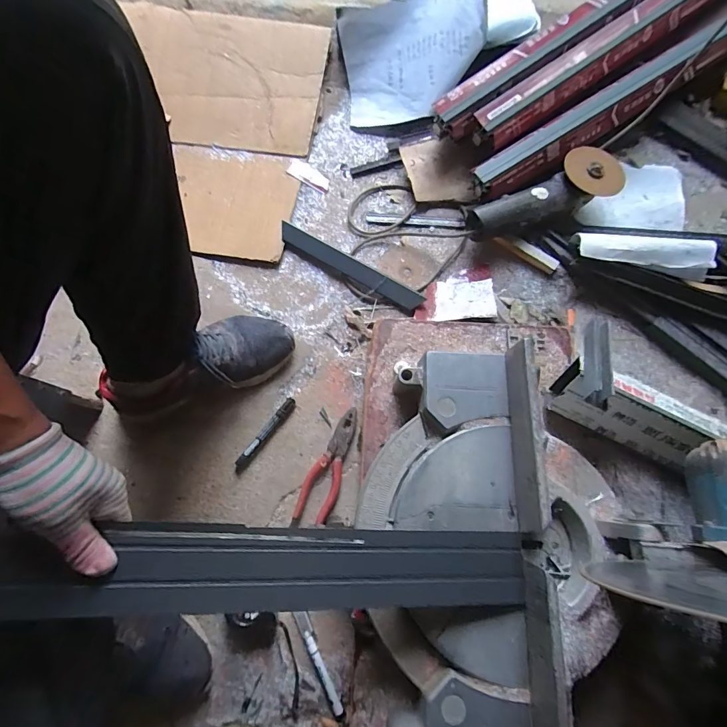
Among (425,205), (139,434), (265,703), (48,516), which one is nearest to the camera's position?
(48,516)

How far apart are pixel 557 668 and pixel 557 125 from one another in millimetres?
781

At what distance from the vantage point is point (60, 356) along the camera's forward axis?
660mm

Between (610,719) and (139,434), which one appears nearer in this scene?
(610,719)

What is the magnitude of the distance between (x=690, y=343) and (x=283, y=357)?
0.639 meters

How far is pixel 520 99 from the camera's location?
672 mm

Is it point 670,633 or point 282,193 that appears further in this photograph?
point 282,193

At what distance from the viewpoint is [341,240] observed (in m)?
0.725

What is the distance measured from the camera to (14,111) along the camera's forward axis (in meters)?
0.299

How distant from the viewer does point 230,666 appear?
530 mm

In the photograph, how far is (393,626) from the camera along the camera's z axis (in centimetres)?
46.2

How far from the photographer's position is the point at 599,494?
0.493 meters

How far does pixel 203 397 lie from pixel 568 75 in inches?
32.60

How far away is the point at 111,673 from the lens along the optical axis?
470mm

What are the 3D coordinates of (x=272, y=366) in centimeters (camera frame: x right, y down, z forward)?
(-14.4, 0.5, 63.0)

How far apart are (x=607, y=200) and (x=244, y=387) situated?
731 mm

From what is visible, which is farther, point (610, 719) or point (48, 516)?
point (610, 719)

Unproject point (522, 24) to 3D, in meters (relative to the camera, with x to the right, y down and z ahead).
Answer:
(0.294, -0.626, 0.736)

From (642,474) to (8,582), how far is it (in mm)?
717

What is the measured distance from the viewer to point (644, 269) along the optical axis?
633 mm

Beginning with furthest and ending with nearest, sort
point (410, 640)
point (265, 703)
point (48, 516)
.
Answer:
1. point (265, 703)
2. point (410, 640)
3. point (48, 516)

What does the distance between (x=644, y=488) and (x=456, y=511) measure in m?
0.277

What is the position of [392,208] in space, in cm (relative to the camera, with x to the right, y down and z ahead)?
(5.4, -28.8, 74.1)
